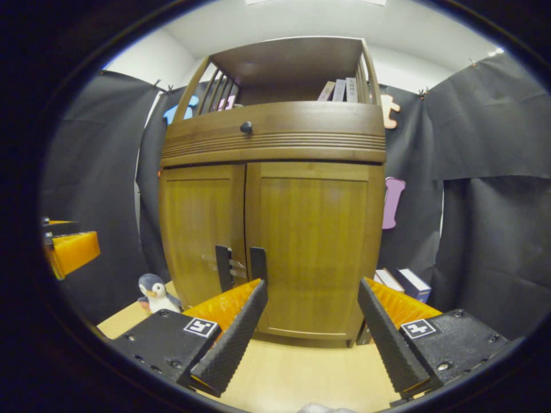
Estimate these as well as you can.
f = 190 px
Could you estimate how far the point at (464, 236) is from the camera?
49.4 centimetres
How far away from the viewer does the point at (192, 214) sit?
41.7 centimetres
how far away is the point at (228, 270) from the camera in this shot
37.1 centimetres
Is the point at (428, 275) nearer than 60 centimetres to the camera or not? Reply YES or NO.
NO
From the camera, how far is the point at (216, 323)?
7.7 centimetres
